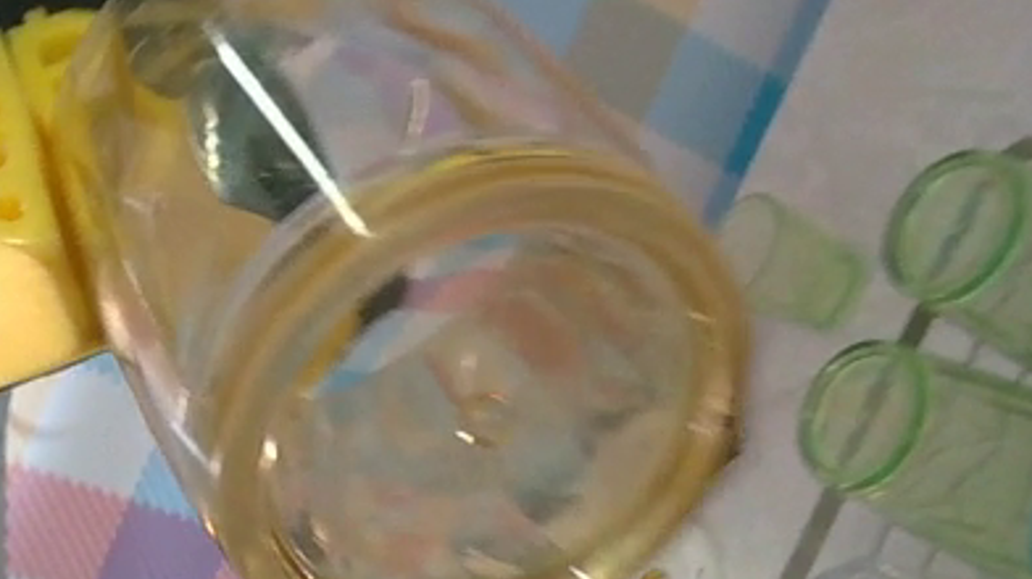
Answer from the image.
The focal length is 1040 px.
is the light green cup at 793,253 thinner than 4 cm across no
